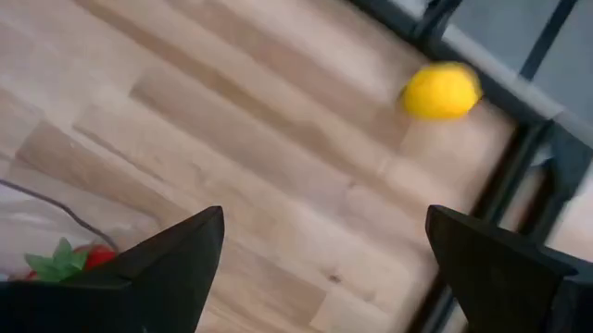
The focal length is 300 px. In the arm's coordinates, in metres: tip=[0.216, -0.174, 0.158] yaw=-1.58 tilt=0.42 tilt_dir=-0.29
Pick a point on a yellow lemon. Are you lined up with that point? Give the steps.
Yellow lemon: pixel (441, 93)
Where the gripper would land: (291, 195)
Gap right in the image ≈ 0.124 m
Gap up in the image ≈ 0.088 m
Image right, in the arm's axes = (cos(yaw), sin(yaw)) = (cos(-1.58), sin(-1.58)) = (-0.009, -1.000)
Image up, in the arm's axes = (-sin(yaw), cos(yaw)) = (1.000, -0.009)
Move = gap right × image right + gap up × image up = 0.124 × (-0.009, -1.000) + 0.088 × (1.000, -0.009) = (0.087, -0.125) m
Target = tip + move = (0.216, -0.174) + (0.087, -0.125) = (0.303, -0.299) m
Length of the move = √(0.087² + (-0.125)²) = 0.152 m
Lined up (within 0.02 m)? 0.152 ≥ 0.02, so no
